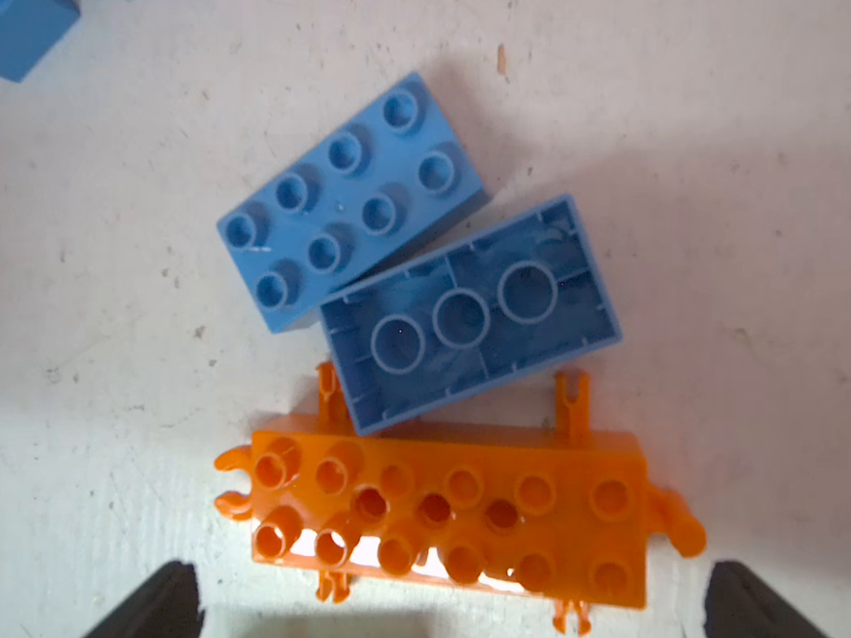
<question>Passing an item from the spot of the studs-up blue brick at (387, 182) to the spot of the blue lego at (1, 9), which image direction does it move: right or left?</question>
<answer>left</answer>
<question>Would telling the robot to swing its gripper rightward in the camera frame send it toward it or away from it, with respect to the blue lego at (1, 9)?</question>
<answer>away from it</answer>
